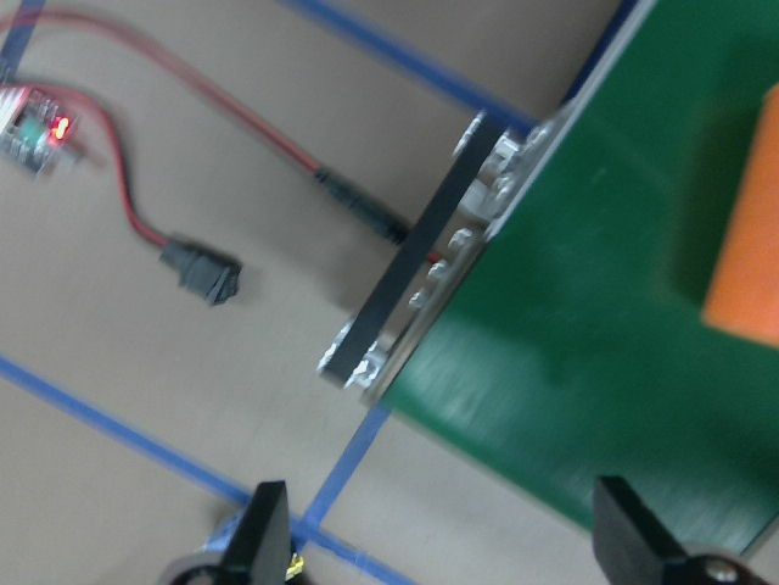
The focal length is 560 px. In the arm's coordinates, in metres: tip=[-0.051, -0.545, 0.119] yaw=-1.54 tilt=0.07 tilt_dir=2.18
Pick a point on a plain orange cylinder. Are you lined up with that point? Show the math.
Plain orange cylinder: at (743, 301)
Where the gripper would land: (435, 422)
Error right in the image ≈ 0.107 m
Error up in the image ≈ 0.047 m
Image right, in the arm's axes = (cos(yaw), sin(yaw)) = (cos(-1.54), sin(-1.54)) = (0.031, -1.000)
Image up, in the arm's axes = (-sin(yaw), cos(yaw)) = (1.000, 0.031)
Move = error right * image right + error up * image up = 0.107 * (0.031, -1.000) + 0.047 * (1.000, 0.031) = (0.050, -0.106) m
Target = tip + move = (-0.051, -0.545) + (0.050, -0.106) = (-0.001, -0.651) m
Distance to move = sqrt(0.050^2 + (-0.106)^2) = 0.117 m
Lined up (within 0.02 m)? 0.117 >= 0.02, so no
